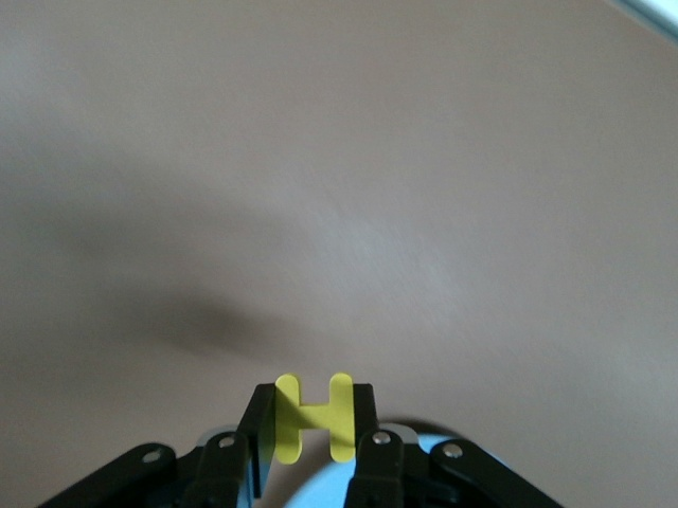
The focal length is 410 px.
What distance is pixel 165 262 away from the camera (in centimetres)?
24.3

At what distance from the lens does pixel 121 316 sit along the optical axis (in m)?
0.240

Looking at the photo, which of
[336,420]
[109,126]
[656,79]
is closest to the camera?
[336,420]

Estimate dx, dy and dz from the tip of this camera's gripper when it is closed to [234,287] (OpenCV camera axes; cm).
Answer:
(-5.5, -4.0, 8.8)

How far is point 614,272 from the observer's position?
0.993 ft

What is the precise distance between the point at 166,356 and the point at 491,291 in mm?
216

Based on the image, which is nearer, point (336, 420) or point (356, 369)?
point (336, 420)

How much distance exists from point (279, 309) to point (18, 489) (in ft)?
0.585

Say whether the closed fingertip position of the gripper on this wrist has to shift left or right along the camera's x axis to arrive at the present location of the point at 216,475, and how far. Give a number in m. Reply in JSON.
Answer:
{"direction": "left", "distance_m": 0.019}

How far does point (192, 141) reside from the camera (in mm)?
243

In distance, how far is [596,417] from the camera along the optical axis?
305mm

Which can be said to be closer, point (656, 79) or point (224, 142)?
point (224, 142)

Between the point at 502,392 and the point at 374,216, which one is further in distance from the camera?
the point at 502,392

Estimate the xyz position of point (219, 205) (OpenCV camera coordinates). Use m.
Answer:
(-0.073, -0.030, 0.248)

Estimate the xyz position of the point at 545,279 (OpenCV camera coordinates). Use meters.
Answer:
(0.146, 0.017, 0.292)

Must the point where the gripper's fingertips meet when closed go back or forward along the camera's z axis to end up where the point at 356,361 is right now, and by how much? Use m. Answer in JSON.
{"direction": "forward", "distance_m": 0.105}

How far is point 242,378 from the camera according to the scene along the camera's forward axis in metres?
0.255

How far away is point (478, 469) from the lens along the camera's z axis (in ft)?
0.330

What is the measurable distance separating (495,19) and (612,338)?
9.66 inches

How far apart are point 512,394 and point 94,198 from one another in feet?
0.986

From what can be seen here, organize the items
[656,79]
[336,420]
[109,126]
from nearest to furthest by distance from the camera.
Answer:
[336,420]
[109,126]
[656,79]

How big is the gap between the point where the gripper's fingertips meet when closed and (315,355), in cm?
9.9

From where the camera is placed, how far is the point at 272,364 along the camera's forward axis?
25.8 cm

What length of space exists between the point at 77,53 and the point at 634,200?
0.381m

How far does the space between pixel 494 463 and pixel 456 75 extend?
24.4cm

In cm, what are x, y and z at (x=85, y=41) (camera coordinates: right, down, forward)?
(-14.5, -12.1, 22.9)

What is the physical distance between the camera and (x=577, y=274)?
297 millimetres
